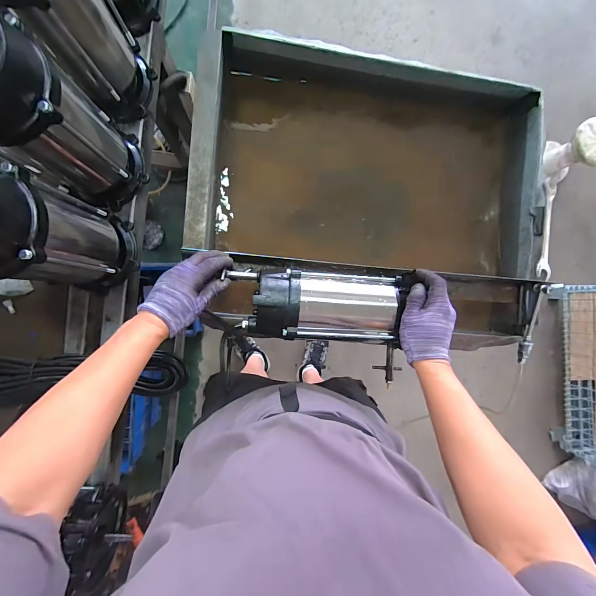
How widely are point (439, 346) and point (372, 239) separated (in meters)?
0.421

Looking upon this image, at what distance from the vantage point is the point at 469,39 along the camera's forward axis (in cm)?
152.5

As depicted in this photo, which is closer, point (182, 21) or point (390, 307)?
point (390, 307)

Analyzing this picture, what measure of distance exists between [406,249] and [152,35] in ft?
2.326

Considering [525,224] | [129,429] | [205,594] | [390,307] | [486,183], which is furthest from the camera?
[129,429]

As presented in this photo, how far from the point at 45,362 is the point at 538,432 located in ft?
6.929

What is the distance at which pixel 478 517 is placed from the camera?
354 millimetres

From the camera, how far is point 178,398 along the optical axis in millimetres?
1183

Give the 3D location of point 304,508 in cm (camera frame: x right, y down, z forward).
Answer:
(0.6, 18.0, 25.4)

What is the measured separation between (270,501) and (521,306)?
0.668 metres

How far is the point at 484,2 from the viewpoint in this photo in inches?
61.65

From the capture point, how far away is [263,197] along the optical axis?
0.776 meters

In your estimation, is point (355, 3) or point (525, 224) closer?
point (525, 224)

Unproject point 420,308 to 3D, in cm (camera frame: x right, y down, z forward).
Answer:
(19.2, 1.7, 46.5)

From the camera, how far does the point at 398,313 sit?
19.14 inches

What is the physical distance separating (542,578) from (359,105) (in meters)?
0.829

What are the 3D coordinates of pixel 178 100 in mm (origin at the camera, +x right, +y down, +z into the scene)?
(-298, -493, 743)

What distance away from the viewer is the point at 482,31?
5.050 ft

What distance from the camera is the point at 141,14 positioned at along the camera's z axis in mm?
508

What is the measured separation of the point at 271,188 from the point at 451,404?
63.3 cm

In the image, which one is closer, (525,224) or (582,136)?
(525,224)

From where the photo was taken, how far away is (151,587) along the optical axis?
0.181 m

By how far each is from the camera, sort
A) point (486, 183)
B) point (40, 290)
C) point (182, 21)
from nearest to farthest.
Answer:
point (40, 290) < point (486, 183) < point (182, 21)
